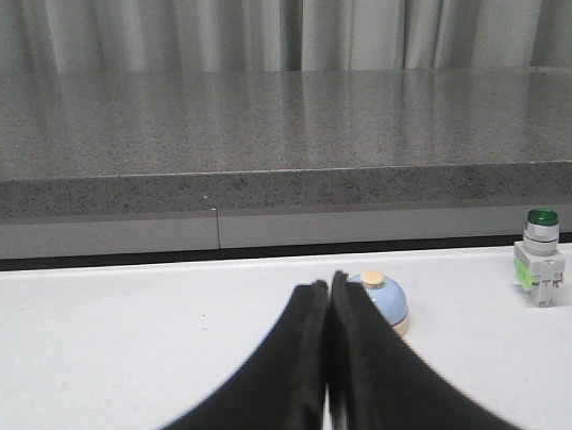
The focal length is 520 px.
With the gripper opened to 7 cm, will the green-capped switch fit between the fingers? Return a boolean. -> True
